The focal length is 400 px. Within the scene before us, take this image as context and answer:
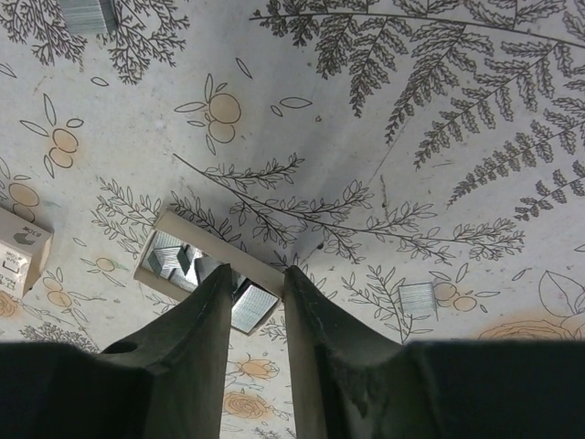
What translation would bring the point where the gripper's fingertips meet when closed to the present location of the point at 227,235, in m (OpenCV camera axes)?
(-0.012, -0.014, 0.003)

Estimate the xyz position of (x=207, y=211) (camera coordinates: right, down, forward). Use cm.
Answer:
(-3.2, -0.3, 14.6)

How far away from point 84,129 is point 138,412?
112 mm

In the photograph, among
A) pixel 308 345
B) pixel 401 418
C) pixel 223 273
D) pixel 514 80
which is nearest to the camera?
pixel 401 418

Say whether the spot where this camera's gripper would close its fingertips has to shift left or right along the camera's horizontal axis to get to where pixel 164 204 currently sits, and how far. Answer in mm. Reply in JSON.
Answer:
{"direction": "left", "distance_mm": 35}

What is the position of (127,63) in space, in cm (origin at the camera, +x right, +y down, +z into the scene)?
(-5.0, -4.7, 11.6)

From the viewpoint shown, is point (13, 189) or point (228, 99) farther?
point (13, 189)

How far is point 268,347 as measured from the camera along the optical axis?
0.19 m

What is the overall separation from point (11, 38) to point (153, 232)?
3.04 inches

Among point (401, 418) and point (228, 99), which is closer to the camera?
point (401, 418)

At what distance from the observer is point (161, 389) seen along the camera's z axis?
0.05 m

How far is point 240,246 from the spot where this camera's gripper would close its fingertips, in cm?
1.3

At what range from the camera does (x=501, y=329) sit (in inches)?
6.46

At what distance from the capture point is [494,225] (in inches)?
5.38

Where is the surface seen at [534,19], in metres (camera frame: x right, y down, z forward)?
(0.059, -0.049, 0.102)

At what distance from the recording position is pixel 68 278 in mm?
176

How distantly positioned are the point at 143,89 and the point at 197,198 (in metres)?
0.04

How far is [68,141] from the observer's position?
134mm

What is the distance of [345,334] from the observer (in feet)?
0.27

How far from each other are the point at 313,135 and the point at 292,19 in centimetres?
3.4

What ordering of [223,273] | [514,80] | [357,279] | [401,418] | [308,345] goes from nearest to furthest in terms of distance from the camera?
[401,418], [308,345], [514,80], [223,273], [357,279]

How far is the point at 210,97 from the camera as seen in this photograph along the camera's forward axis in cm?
12.0

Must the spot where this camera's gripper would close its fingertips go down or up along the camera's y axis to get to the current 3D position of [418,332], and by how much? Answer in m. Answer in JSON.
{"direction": "down", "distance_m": 0.028}

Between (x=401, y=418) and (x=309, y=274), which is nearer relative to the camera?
(x=401, y=418)

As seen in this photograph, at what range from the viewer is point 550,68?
10.8 centimetres

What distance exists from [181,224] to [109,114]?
0.149 ft

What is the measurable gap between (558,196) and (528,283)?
3.7 cm
